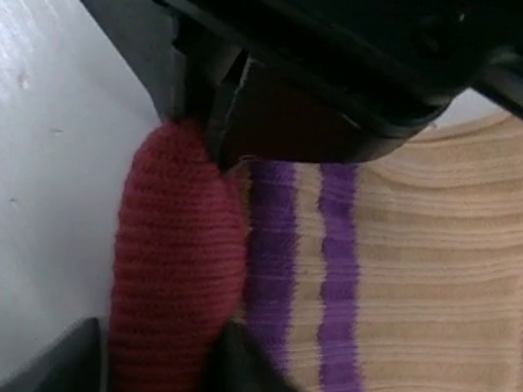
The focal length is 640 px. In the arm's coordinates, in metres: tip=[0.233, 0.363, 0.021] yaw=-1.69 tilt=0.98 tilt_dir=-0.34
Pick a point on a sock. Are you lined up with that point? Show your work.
Sock: at (471, 268)
Spot straight below the gripper: (158, 337)
Error right in the picture ≈ 0.093 m
Error up in the picture ≈ 0.017 m
Picture right, in the arm's axes = (cos(yaw), sin(yaw)) = (cos(-1.69), sin(-1.69)) = (-0.119, -0.993)
Picture up, in the arm's axes = (-sin(yaw), cos(yaw)) = (0.993, -0.119)
Move = error right * picture right + error up * picture up = 0.093 * (-0.119, -0.993) + 0.017 * (0.993, -0.119) = (0.006, -0.094) m
Target = tip + move = (0.233, 0.363) + (0.006, -0.094) = (0.239, 0.269) m
Length of the move = sqrt(0.006^2 + (-0.094)^2) = 0.094 m
Lined up (within 0.02 m)? 0.094 >= 0.02, so no
